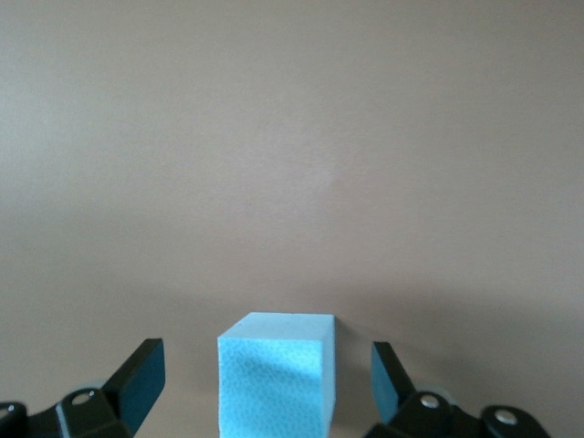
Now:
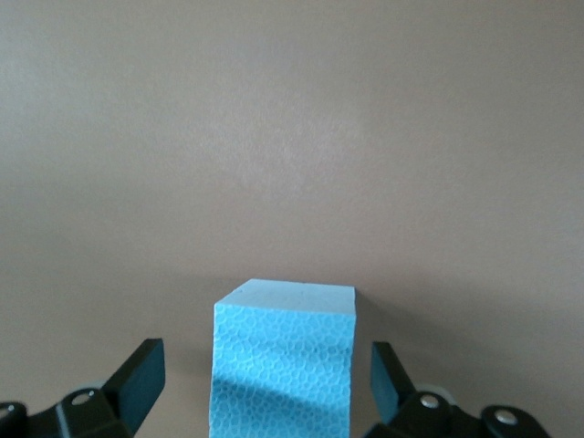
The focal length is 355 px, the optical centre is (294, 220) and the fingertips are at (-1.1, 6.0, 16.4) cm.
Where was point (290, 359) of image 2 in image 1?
[276, 378]
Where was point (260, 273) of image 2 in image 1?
[257, 299]
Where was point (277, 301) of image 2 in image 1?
[267, 332]
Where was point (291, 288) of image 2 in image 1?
[280, 319]
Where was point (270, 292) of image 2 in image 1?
[263, 324]
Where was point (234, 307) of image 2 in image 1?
[233, 339]
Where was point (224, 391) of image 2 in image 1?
[228, 403]
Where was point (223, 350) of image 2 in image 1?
[226, 373]
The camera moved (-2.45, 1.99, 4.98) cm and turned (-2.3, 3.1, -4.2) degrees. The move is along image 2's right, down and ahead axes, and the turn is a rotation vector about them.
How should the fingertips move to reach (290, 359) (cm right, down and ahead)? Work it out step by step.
Match in image 1: (276, 378)
Lens distortion: small
Corrected for the turn = (276, 378) rotated by (2.3, -3.1, 4.2) degrees = (246, 360)
Parallax in x = 246 - 290 = -44 px
Pixels from centre = 246 - 294 = -48 px
Depth = (focal length · move right - pixels from centre · move ahead) / parallax = (355 · (-2.45) - (-48) · 4.98) / (-44) = (-869.75 - (-239.04)) / (-44) = -630.71 / (-44) = 14.3 cm
Right of the camera = (x - centre x) · depth / focal length = (290 - 294) · 14.3 / 355 = -0.2 cm
Down from the camera = (y - centre y) · depth / focal length = (359 - 220) · 14.3 / 355 = 5.6 cm
From the fingertips = (right, down, depth) - fingertips = (-0.2, 5.6, 14.3) - (-1.1, 6.0, 16.4) = (0.9, -0.4, -2.1) cm
Would closing now pinch that exact spot? yes
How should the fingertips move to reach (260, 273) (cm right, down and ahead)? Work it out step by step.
Match in image 1: (257, 299)
Lens distortion: small
Corrected for the turn = (257, 299) rotated by (2.3, -3.1, 4.2) degrees = (233, 281)
Parallax in x = 233 - 260 = -27 px
Pixels from centre = 233 - 294 = -61 px
Depth = (focal length · move right - pixels from centre · move ahead) / parallax = (355 · (-2.45) - (-61) · 4.98) / (-27) = (-869.75 - (-303.78)) / (-27) = -565.97 / (-27) = 21.0 cm
Right of the camera = (x - centre x) · depth / focal length = (260 - 294) · 21.0 / 355 = -2.0 cm
Down from the camera = (y - centre y) · depth / focal length = (273 - 220) · 21.0 / 355 = 3.1 cm
From the fingertips = (right, down, depth) - fingertips = (-2.0, 3.1, 21.0) - (-1.1, 6.0, 16.4) = (-0.9, -2.9, 4.6) cm
Would closing now pinch that exact spot? no
